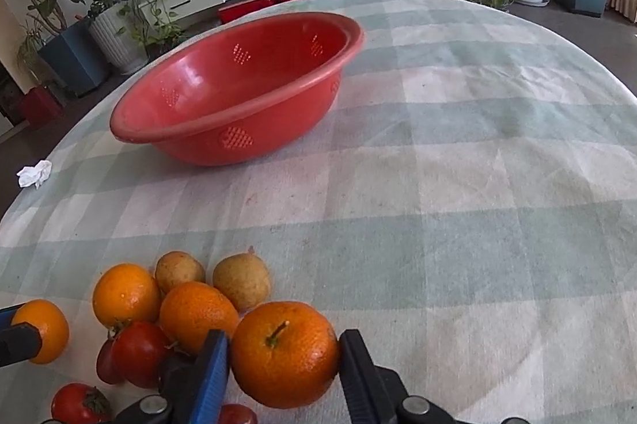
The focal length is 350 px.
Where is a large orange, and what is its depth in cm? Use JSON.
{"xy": [282, 347], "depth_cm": 10.4}
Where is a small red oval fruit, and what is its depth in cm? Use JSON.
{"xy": [238, 420], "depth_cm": 13.0}
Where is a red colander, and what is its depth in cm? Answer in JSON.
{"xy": [250, 88], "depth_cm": 30.2}
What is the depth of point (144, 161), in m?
0.29
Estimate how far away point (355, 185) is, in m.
0.20
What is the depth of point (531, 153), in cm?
16.7
